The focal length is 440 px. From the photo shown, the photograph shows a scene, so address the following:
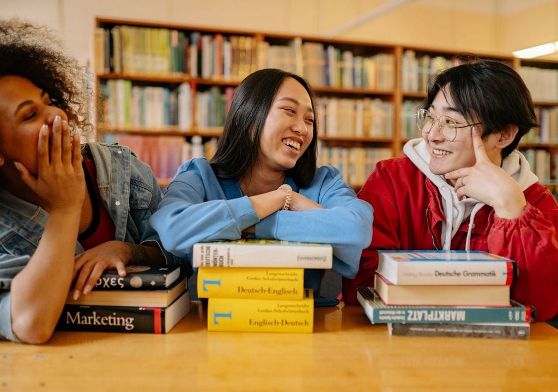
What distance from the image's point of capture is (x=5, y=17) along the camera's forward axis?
1.16m

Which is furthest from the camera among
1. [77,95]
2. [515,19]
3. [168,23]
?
[515,19]

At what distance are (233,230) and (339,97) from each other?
10.7 feet

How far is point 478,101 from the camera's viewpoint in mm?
1234

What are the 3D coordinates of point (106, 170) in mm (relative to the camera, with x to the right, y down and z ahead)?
(-462, -69, 1189)

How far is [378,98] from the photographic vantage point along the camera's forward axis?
156 inches

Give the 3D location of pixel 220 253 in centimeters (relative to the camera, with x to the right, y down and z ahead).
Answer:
(-12, 12, 89)

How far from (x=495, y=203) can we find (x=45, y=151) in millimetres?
1054

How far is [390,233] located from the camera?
1234mm

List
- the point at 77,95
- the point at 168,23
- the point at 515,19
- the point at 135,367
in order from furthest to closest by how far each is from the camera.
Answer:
the point at 515,19
the point at 168,23
the point at 77,95
the point at 135,367

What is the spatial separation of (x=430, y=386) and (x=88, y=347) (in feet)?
2.04

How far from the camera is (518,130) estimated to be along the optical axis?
1.30 m

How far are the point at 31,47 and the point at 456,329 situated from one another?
118 centimetres

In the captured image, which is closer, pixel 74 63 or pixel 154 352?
pixel 154 352

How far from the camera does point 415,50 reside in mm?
3988

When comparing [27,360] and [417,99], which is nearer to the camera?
[27,360]

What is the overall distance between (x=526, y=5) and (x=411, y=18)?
1331mm

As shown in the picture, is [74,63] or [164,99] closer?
[74,63]

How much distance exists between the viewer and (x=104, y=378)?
2.38 ft

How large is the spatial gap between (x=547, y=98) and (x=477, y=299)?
4.25 metres

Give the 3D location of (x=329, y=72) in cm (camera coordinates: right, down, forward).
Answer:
(42, -104, 374)

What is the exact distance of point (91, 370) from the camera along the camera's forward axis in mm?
752

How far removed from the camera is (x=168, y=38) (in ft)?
10.9
